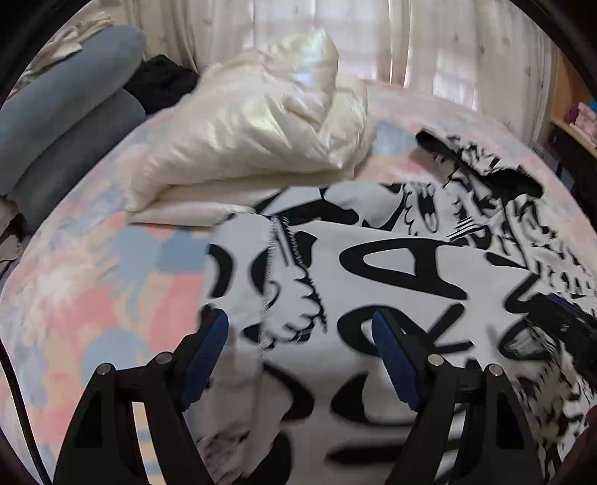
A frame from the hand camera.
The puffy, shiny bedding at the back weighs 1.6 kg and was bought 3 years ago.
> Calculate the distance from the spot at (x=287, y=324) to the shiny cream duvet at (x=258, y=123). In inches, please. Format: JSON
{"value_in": 6.0}
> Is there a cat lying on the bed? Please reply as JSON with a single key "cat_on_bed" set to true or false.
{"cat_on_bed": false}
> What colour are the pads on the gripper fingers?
Dark blue
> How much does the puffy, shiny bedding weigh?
1.6 kg
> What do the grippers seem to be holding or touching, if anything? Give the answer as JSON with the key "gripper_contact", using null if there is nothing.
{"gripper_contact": "black and white patterned fabric"}
